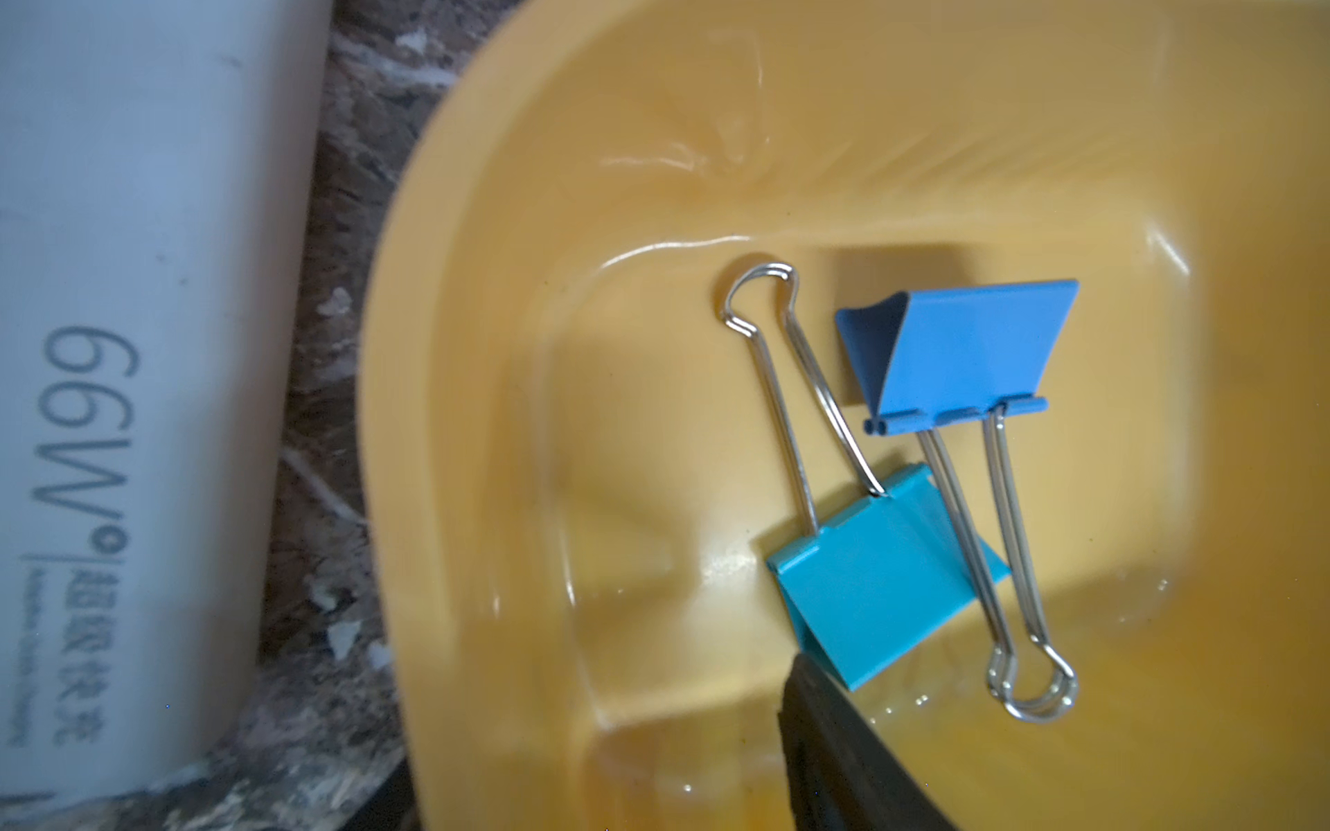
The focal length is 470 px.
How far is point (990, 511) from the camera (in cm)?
14.0
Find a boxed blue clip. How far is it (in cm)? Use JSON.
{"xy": [963, 345], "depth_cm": 11.1}
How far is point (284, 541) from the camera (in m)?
0.097
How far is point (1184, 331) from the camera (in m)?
0.152
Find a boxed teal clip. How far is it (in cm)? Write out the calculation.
Location: (878, 576)
Edges: (753, 269), (903, 653)
Span in the image = √((903 - 753)² + (653 - 269)²) = 412 px
True span ≈ 9.5 cm
Depth = focal length × true span / span in the image = 470 × 9.5 / 412 = 10.8 cm
